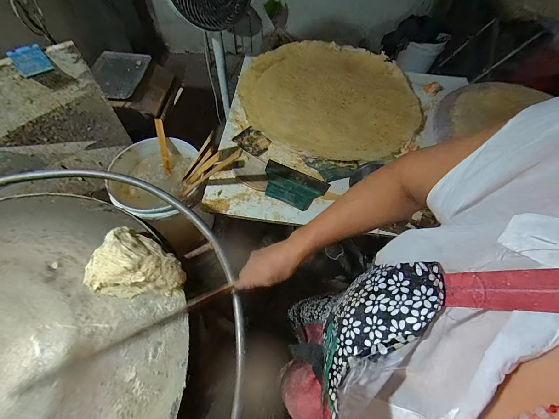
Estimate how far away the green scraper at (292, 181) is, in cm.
80.2
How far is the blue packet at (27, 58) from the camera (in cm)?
64.5
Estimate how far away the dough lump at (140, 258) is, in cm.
45.8
